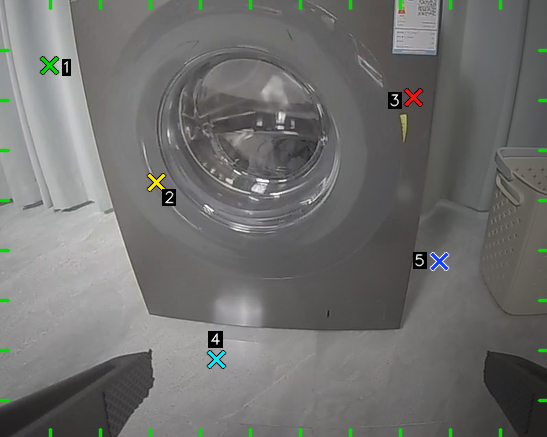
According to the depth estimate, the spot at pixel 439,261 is 38 in from the camera.
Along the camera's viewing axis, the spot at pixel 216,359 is 30 in out.
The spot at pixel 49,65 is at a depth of 43 in.
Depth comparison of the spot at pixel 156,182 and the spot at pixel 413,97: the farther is the spot at pixel 156,182.
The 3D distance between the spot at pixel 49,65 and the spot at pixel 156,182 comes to 35 in.
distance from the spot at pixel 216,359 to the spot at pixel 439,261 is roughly 26 in
